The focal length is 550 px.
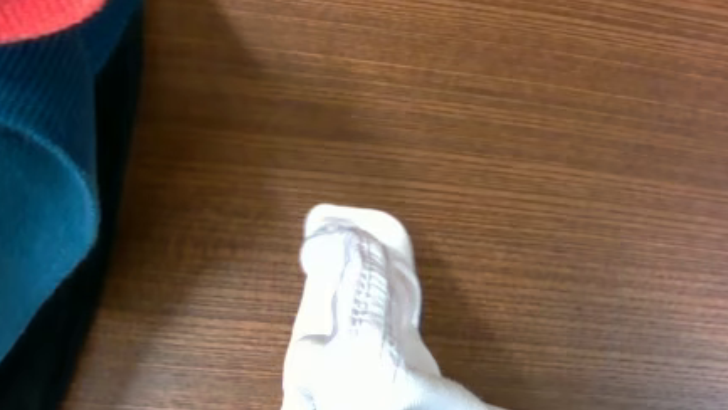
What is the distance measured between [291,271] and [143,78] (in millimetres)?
96

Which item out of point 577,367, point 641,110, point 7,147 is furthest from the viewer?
point 641,110

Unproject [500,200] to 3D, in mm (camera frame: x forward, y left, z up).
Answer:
(220, -54, 1)

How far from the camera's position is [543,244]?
21.9 cm

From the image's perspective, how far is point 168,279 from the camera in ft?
0.66

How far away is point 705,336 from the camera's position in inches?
8.59

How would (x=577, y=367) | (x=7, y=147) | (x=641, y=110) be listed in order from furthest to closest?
(x=641, y=110) > (x=577, y=367) > (x=7, y=147)

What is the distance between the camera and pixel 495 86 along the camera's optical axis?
0.755 ft

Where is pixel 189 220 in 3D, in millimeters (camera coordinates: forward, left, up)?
(206, 67, -6)

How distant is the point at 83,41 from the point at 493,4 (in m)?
0.17

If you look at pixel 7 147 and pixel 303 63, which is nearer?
pixel 7 147

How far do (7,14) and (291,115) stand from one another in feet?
0.45

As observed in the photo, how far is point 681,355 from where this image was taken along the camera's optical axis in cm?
21.6

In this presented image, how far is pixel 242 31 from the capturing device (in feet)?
0.73

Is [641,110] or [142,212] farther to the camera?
[641,110]

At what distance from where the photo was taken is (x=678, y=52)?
242mm

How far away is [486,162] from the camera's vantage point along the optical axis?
22.3cm

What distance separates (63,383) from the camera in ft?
0.61

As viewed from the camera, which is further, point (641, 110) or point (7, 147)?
point (641, 110)

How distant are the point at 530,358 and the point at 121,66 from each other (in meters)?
0.19

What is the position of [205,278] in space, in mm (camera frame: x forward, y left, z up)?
(202, 59, -28)

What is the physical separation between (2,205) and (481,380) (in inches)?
6.56

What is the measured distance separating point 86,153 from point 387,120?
130mm
